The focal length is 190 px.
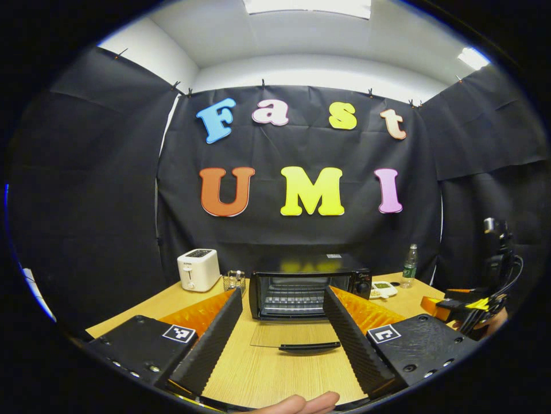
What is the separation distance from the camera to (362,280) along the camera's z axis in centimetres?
38.6

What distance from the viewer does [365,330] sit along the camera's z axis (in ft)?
0.218

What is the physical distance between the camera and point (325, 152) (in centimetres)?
91.0

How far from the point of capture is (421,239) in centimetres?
78.3

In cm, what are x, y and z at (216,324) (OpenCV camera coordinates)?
(-3.6, 7.7, 8.3)

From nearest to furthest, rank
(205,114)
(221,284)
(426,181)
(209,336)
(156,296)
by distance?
(209,336) < (156,296) < (221,284) < (426,181) < (205,114)

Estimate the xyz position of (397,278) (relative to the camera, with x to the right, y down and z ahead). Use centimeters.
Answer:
(53.8, 35.8, 62.5)

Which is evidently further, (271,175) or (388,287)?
(271,175)

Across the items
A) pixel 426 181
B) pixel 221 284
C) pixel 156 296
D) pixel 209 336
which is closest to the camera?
pixel 209 336

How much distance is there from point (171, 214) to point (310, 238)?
2.388 ft

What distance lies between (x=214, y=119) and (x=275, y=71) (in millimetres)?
652

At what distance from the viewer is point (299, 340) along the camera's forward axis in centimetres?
32.6

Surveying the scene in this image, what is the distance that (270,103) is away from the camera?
93.3cm

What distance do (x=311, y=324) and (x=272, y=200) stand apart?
64.1cm

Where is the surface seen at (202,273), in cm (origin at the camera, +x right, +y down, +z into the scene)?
(-25.8, 26.2, 57.1)

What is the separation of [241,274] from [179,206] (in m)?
0.529

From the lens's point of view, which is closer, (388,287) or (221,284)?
(388,287)

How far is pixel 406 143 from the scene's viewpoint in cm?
84.0

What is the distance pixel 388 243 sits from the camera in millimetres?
816

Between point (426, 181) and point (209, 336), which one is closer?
point (209, 336)

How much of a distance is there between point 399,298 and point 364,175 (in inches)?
27.47

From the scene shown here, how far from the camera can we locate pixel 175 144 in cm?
88.1

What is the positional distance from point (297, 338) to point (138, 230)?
2.797ft
